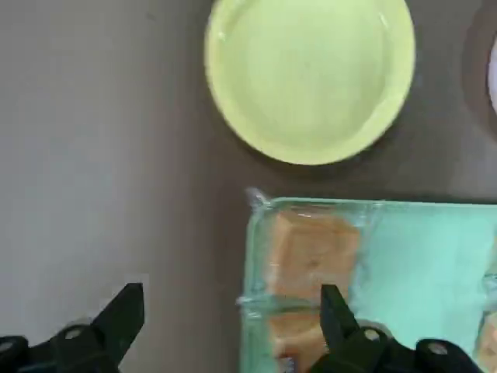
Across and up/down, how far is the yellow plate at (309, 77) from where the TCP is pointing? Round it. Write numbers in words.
six centimetres to the right, fourteen centimetres up
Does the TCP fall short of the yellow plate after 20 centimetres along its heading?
no
